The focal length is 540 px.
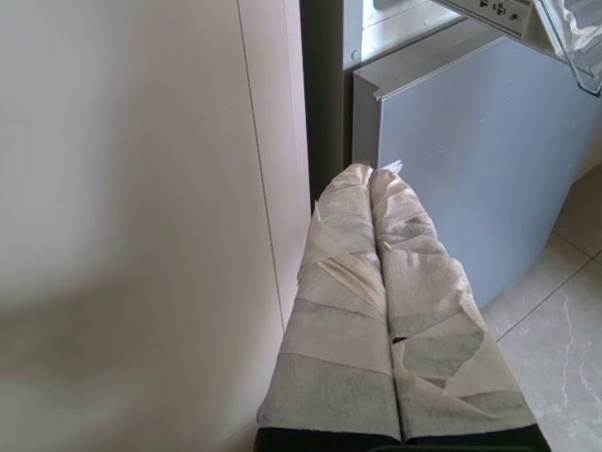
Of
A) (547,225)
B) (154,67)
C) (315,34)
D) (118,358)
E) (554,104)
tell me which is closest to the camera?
(154,67)

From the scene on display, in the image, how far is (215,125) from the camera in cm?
53.9

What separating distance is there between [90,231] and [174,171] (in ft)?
0.323

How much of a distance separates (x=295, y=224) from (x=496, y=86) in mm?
314

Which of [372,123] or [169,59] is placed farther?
[372,123]

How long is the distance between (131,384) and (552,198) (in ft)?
2.842

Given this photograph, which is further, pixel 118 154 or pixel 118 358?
pixel 118 358

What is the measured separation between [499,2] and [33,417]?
66.6 centimetres

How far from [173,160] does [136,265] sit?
0.133 metres

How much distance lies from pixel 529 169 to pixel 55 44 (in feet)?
2.506

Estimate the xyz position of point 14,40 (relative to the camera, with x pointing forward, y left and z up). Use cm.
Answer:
(38.0, 19.9, 12.9)

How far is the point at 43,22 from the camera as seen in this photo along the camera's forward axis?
385mm

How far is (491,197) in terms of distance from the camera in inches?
34.40

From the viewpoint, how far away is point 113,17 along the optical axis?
1.348 ft

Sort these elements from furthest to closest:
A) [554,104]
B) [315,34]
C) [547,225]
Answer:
1. [547,225]
2. [554,104]
3. [315,34]

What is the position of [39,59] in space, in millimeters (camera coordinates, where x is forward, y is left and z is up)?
(399, 190, 122)

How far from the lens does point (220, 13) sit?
0.465 meters

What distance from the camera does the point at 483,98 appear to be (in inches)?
26.13

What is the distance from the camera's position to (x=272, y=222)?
2.285 ft

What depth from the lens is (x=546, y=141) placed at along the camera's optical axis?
878mm

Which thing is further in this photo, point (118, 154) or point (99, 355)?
point (99, 355)

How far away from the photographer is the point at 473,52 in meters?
0.598

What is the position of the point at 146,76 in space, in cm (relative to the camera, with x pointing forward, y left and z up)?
(46.0, 13.0, 12.7)
